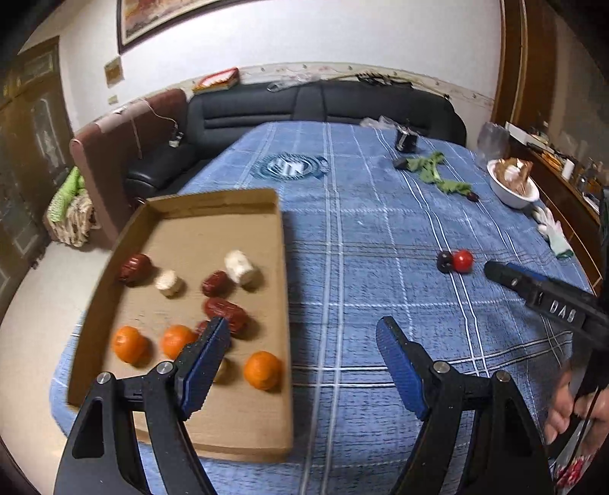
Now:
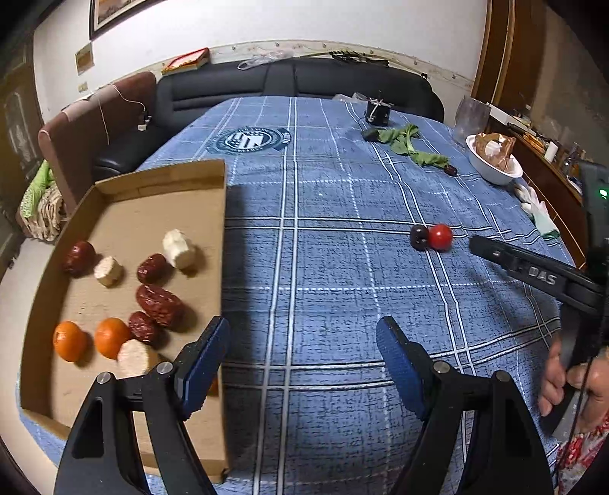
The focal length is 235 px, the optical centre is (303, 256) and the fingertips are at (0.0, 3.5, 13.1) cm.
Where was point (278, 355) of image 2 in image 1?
[329, 359]
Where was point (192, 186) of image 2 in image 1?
[244, 210]
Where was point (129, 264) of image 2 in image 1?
[190, 278]
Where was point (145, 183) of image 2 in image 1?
[198, 204]
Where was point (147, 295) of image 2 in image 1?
[217, 306]
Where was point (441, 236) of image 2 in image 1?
[463, 261]
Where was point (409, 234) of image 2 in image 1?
[436, 259]
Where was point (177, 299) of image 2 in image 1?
[244, 311]
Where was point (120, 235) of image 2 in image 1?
[176, 251]
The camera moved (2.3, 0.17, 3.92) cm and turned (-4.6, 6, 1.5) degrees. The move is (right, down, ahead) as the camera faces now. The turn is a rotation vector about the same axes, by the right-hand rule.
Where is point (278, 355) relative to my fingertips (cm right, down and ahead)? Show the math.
In image 1: (329, 359)
Lens distortion: too large to triangulate
Depth ≈ 15.9 cm
Right of the camera ≈ -1.9 cm
Down from the camera ≈ 7.2 cm
From the fingertips = (right, down, depth) − fingertips = (-1.9, 7.2, 15.9) − (0.0, 3.5, 13.1) = (-1.9, 3.7, 2.8) cm
Would the fingertips close on that exact spot? no
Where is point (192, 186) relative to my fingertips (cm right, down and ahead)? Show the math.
In image 1: (244, 210)
Lens distortion: too large to triangulate
Depth ≈ 26.5 cm
Right of the camera ≈ -14.1 cm
Down from the camera ≈ -8.9 cm
From the fingertips = (right, down, depth) − fingertips = (-14.1, -8.9, 26.5) − (0.0, 3.5, 13.1) = (-14.1, -12.4, 13.4) cm
Would the fingertips close on that exact spot? no
